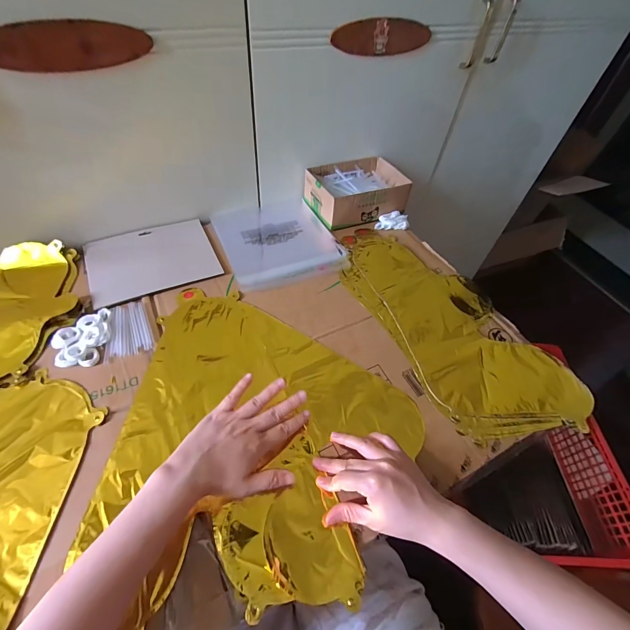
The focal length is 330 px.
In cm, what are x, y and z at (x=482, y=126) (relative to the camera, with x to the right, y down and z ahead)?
(63.6, -71.5, 125.2)

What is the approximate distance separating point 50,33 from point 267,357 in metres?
0.471

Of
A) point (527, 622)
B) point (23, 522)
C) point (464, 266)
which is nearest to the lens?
point (527, 622)

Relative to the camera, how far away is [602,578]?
2.236 feet

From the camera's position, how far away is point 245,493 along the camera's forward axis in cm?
33.4

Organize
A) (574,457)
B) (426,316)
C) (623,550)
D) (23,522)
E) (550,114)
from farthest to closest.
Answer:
(550,114) > (574,457) > (623,550) > (426,316) > (23,522)

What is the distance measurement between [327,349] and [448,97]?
2.173ft

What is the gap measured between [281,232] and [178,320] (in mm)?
264

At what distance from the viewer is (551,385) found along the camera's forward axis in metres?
0.473

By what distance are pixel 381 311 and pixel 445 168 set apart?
3.862ft

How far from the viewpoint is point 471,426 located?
429 millimetres

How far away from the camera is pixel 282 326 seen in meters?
0.500

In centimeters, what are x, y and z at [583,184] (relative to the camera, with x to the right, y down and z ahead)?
(96.8, -47.1, 119.0)

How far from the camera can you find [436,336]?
499 mm

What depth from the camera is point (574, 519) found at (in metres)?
0.619

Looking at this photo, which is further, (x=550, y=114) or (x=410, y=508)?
(x=550, y=114)

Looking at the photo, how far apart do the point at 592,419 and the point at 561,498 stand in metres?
0.221

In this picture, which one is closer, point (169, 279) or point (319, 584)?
point (319, 584)

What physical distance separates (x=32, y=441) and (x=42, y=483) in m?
0.053

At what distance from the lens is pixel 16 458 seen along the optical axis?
0.362m

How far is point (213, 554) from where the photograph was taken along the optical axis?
12.97 inches

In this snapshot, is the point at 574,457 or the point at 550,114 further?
the point at 550,114

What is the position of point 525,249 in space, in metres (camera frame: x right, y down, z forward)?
(1.102, -0.343, 1.731)
